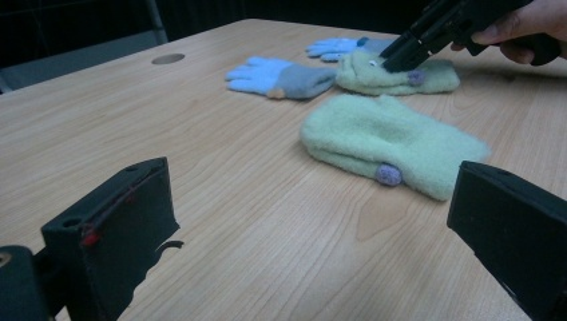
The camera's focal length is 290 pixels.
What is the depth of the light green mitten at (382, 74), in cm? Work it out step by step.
Actual size ≈ 11.4 cm
Edges: (338, 69), (459, 84)
Apparent size = √((459 − 338)² + (84 − 69)²) = 122 px
Depth = focal length × actual size ÷ apparent size = 290 × 11.4 ÷ 122 = 27.1 cm
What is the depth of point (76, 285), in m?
0.060
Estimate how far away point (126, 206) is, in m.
0.070
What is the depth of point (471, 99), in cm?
26.4
